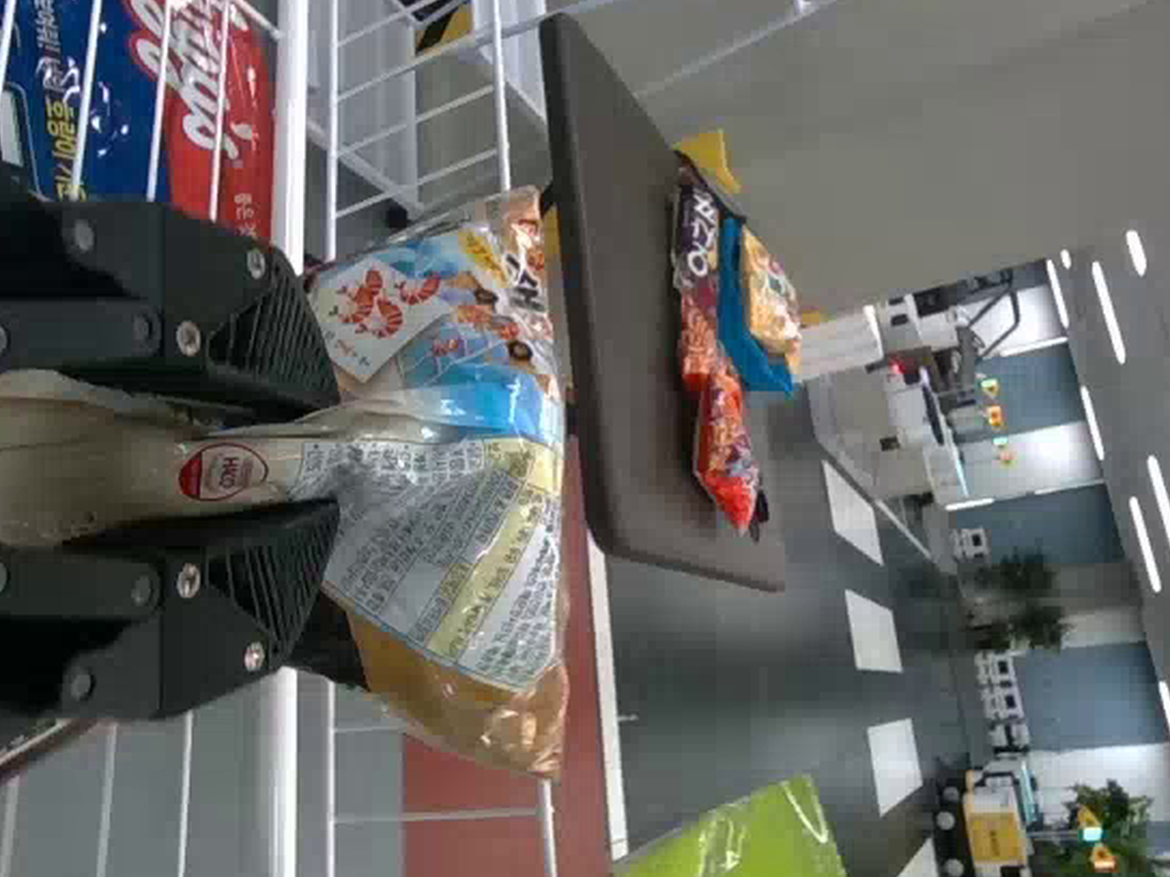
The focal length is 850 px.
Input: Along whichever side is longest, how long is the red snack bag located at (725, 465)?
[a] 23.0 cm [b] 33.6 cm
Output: a
